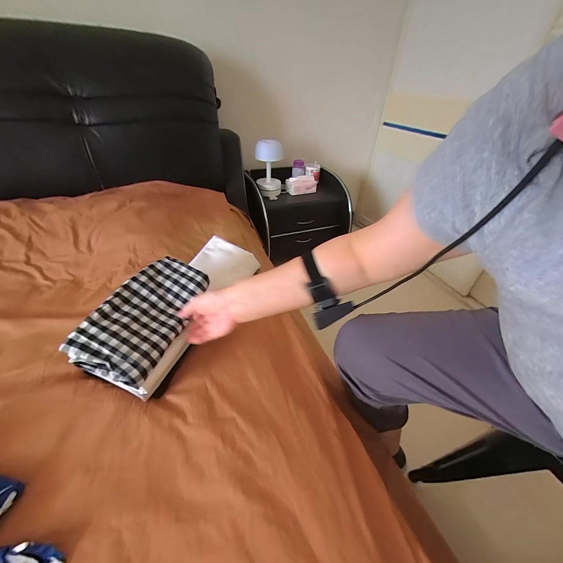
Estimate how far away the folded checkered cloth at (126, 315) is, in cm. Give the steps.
Endpoints: (179, 260), (93, 375)
True size ≈ 27.2 cm
Apparent size = sqrt((179 - 93)^2 + (375 - 260)^2) = 144 px
Focal length ≈ 250 px
Distance = focal length * true size / apparent size = 250 * 27.2 / 144 = 47.2 cm
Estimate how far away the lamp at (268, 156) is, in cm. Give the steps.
Endpoints: (268, 139), (268, 199)
True size ≈ 31.5 cm
Apparent size = 199 - 139 = 60 px
Distance = focal length * true size / apparent size = 250 * 31.5 / 60 = 131.2 cm
